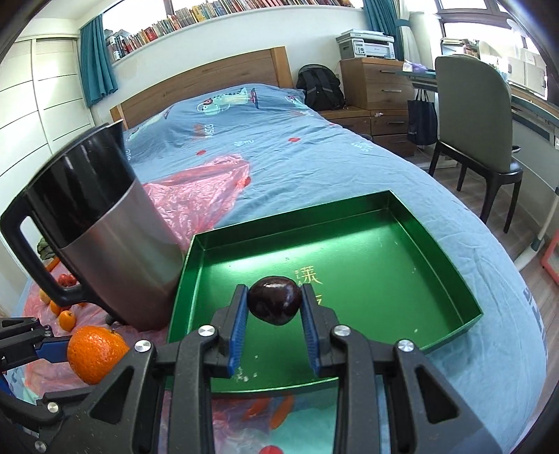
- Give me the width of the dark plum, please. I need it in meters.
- It measures about 0.028 meters.
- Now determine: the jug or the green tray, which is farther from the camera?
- The green tray sits farther back.
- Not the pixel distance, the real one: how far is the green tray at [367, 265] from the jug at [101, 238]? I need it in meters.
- approx 0.282 meters
